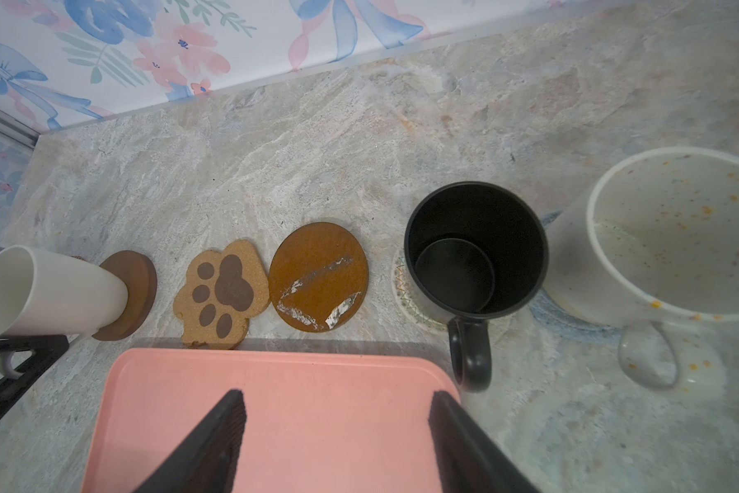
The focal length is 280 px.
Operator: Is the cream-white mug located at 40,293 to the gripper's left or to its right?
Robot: Left.
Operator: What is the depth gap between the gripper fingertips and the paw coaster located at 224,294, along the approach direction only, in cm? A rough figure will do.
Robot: About 21 cm.
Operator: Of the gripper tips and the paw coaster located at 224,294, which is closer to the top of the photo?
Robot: The paw coaster located at 224,294.
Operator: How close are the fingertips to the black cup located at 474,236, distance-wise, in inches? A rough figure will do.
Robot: About 8 in.
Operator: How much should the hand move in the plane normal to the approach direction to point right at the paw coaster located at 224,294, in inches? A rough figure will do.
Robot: Left 6 in, down 4 in.
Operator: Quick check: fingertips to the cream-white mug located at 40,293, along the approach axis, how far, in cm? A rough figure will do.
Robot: About 15 cm.
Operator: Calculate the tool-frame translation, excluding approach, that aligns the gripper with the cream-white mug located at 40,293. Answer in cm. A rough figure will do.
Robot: Left 28 cm, down 6 cm.
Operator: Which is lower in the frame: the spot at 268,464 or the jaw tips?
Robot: The spot at 268,464.
